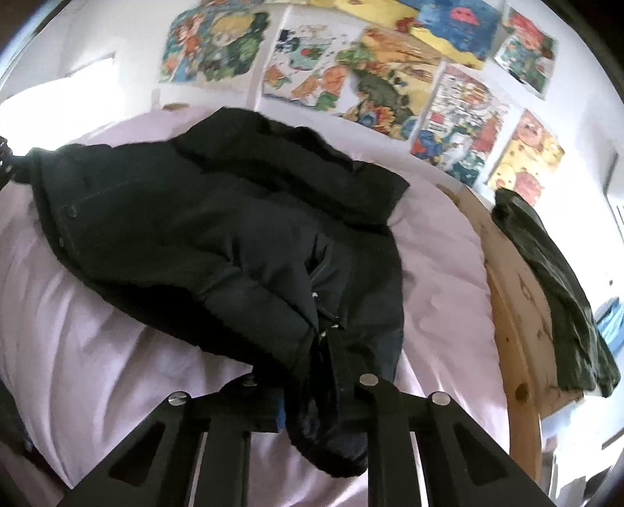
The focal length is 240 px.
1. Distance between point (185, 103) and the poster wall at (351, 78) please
638 mm
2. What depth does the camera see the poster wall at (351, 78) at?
559 mm
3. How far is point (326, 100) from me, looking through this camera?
623 mm
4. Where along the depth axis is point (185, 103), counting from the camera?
687 mm
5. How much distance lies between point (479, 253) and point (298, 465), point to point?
471 mm
